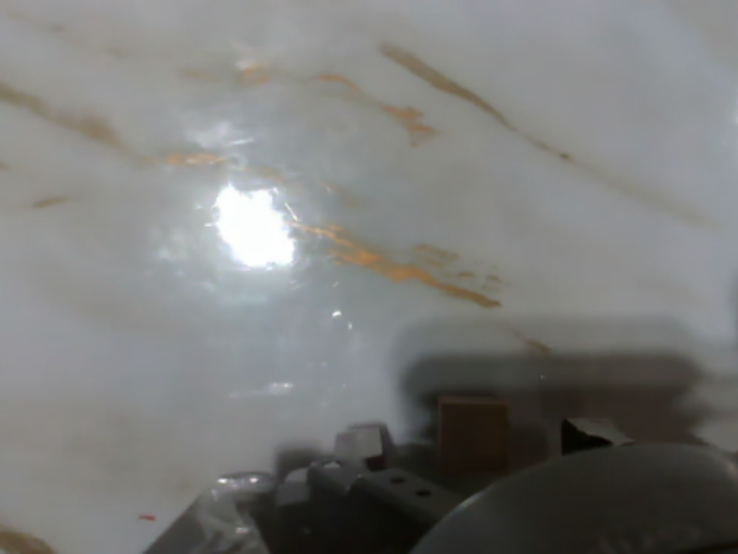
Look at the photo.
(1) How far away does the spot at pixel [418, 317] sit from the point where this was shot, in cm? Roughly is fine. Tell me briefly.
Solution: The camera sees the spot at pixel [418, 317] at a depth of 23cm.
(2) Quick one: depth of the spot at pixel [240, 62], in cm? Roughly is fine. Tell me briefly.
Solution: In this image, the depth of the spot at pixel [240, 62] is roughly 23cm.
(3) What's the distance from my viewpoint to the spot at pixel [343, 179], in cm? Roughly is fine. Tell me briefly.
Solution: Measured from the camera, the spot at pixel [343, 179] is 23cm away.
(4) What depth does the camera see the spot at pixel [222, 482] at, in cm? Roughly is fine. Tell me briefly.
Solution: From the viewpoint of this photo, the spot at pixel [222, 482] is 22cm away.
